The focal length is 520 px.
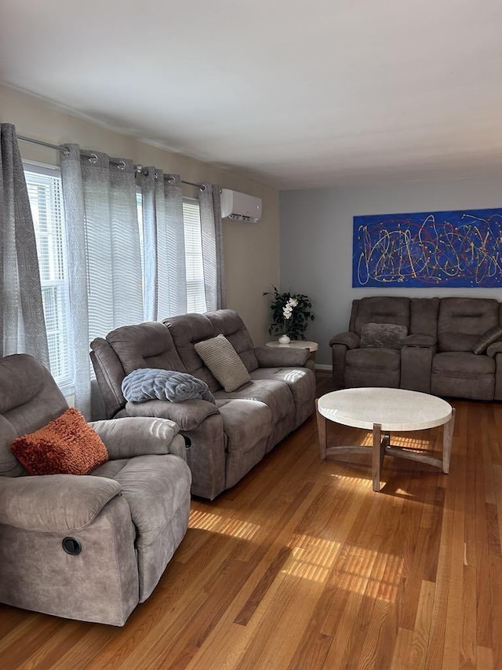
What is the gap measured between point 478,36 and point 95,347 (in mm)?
2589

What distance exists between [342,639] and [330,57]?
2.45 metres

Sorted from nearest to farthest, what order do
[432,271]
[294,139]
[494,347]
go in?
[294,139] → [494,347] → [432,271]

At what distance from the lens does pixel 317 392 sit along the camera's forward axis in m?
5.63

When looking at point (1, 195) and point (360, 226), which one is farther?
point (360, 226)

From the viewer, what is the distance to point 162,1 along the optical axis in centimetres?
186

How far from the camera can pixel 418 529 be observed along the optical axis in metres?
2.81

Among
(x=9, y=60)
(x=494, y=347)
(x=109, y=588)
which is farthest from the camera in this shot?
(x=494, y=347)

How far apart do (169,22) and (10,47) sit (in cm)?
79

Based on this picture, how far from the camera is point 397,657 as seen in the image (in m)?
1.90

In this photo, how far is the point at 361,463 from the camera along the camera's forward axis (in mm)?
3707

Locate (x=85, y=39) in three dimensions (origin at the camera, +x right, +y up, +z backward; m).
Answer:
(-0.70, 1.24, -2.21)

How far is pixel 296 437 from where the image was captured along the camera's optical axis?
429 centimetres

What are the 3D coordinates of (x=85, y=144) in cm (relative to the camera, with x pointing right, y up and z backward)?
(-109, 125, -343)

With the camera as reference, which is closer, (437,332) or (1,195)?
(1,195)

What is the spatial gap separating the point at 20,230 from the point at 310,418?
9.63 feet

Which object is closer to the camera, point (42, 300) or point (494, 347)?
point (42, 300)

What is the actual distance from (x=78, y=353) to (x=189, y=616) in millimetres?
1777

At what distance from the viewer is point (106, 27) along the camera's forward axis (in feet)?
6.83

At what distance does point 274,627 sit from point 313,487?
1314 mm

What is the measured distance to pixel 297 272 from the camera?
679 centimetres

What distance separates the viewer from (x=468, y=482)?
3.38m

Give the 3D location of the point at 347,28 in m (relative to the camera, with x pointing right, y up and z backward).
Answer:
(0.38, 1.21, -2.08)
